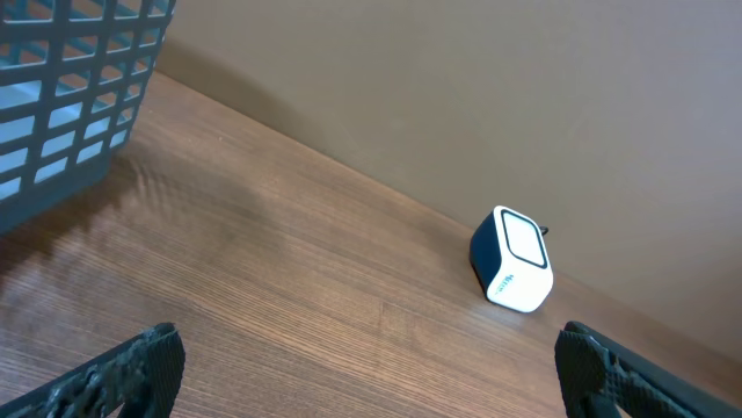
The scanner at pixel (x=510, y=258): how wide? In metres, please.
0.12 m
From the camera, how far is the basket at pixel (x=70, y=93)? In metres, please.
0.22 m
